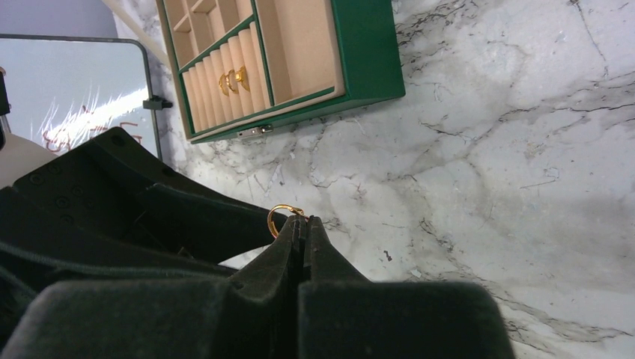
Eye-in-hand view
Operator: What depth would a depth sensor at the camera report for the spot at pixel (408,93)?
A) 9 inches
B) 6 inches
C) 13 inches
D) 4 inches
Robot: A)
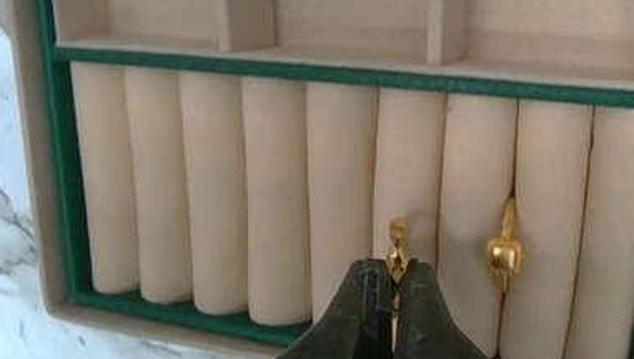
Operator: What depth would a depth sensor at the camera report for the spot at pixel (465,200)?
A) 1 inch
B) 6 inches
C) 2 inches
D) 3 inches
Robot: B)
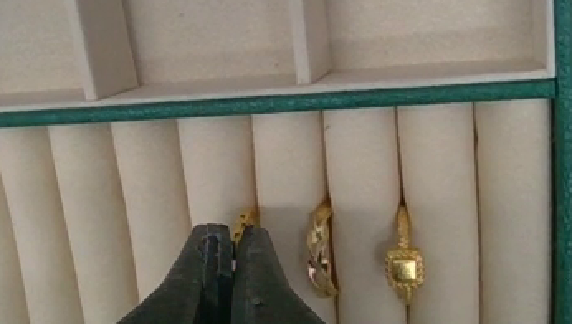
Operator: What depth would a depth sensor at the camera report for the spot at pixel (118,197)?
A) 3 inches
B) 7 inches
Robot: B)
